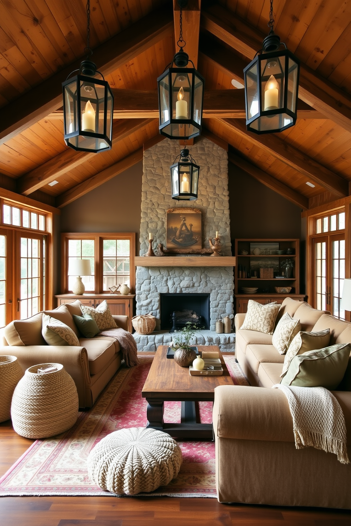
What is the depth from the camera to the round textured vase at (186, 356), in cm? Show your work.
Edges: (173, 356), (196, 356)
True span across the view ≈ 22.6 cm
Span in the image = 196 − 173 = 23 px
Focal length ≈ 330 px
Depth = focal length × true span / span in the image = 330 × 22.6 / 23 = 324.3 cm
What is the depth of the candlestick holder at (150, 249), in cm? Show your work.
Edges: (149, 239), (151, 256)
True span across the view ≈ 32.2 cm
Span in the image = √((151 − 149)² + (256 − 239)²) = 17 px
Depth = focal length × true span / span in the image = 330 × 32.2 / 17 = 625.1 cm
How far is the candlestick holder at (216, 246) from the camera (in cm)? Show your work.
Edges: (218, 235), (219, 256)
True span across the view ≈ 39.0 cm
Span in the image = √((219 − 218)² + (256 − 235)²) = 21 px
Depth = focal length × true span / span in the image = 330 × 39.0 / 21 = 612.9 cm
